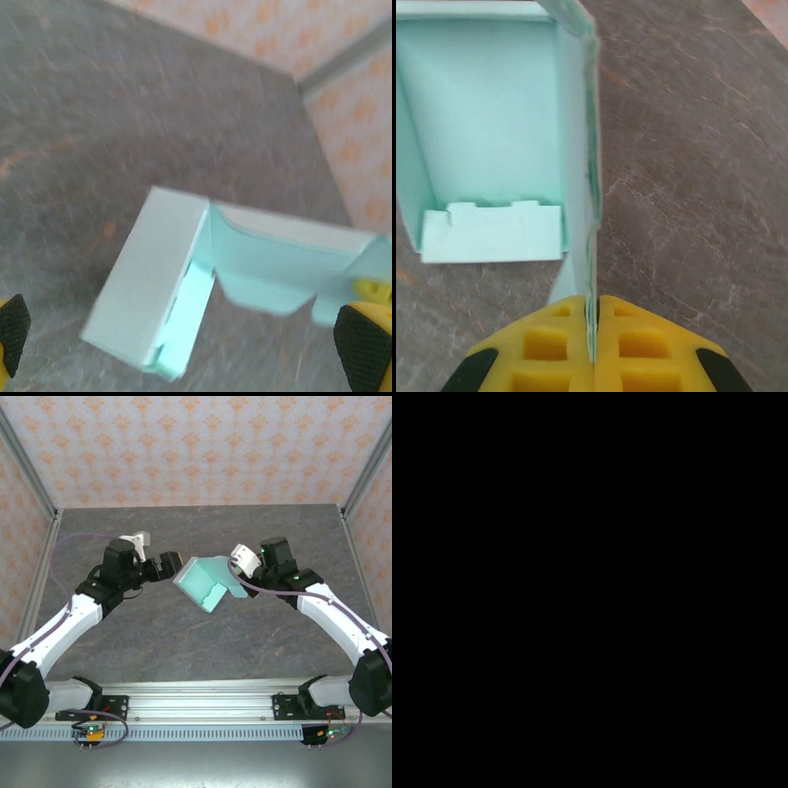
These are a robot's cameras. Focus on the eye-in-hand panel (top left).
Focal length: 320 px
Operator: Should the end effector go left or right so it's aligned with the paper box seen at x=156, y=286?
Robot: left
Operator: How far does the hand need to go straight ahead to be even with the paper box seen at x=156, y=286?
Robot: 6.7 cm
